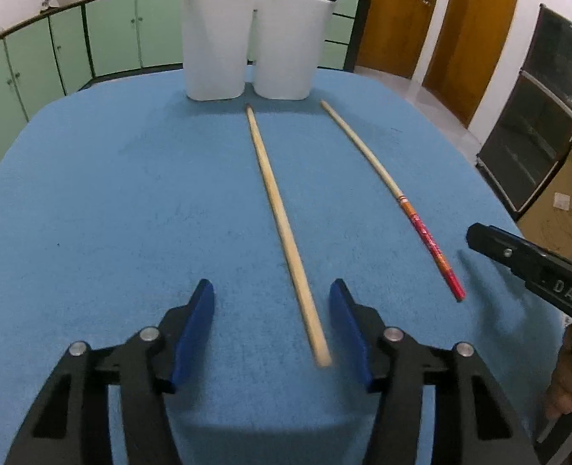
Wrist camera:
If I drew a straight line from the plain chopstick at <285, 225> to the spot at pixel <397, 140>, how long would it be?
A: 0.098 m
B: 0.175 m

B

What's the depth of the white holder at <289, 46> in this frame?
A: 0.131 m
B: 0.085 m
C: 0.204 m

C

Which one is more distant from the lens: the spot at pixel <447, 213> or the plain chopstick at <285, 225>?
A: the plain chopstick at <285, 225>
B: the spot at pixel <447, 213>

B

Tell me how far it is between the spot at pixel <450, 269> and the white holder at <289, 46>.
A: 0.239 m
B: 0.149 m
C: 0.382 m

A

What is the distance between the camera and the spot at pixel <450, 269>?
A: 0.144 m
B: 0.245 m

A

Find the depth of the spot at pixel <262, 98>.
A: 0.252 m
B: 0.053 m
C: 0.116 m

A

